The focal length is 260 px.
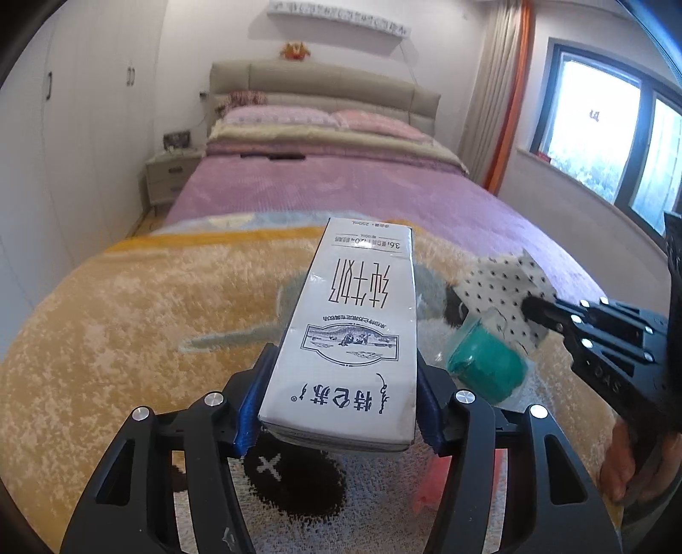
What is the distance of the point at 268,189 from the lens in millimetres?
861

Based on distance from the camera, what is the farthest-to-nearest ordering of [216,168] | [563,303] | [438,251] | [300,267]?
[216,168] → [438,251] → [300,267] → [563,303]

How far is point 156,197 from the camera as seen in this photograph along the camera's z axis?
1.539 metres

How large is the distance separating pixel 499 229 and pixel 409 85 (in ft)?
5.486

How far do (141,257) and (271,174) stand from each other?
0.911 meters

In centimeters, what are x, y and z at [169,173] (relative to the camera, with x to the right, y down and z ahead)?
(-124.9, -78.2, 147.5)

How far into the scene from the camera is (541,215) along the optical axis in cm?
163.5

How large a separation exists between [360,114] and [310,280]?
5.726 feet

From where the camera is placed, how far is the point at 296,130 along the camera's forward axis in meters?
1.262

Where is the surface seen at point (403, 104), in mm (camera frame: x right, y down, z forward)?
(527, -1513, 1825)

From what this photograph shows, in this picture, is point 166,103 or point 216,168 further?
point 166,103

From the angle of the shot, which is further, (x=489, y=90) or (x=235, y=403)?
(x=489, y=90)

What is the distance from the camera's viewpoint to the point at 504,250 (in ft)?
2.630

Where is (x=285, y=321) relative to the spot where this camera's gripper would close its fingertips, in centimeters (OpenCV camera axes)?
(-3.8, -0.8, 4.4)

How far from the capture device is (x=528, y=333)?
0.515ft

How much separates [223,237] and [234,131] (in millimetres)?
1270

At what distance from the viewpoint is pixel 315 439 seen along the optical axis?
0.258 feet

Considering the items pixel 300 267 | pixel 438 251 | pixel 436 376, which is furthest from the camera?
pixel 438 251

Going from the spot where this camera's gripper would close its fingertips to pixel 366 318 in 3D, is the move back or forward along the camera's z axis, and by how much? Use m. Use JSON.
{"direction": "back", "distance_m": 0.020}

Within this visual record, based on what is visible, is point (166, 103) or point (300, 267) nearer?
point (300, 267)

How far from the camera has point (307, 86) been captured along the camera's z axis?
1533mm

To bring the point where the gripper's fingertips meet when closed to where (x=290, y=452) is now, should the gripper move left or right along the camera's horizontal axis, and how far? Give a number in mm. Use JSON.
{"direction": "left", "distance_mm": 26}

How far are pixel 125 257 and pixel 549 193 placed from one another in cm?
238.7

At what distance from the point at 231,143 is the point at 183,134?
0.947 m

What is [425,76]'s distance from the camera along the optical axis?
5.908 ft

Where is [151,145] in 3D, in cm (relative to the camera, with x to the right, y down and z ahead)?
(-154.2, -110.5, 148.9)

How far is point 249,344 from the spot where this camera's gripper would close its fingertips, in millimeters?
63
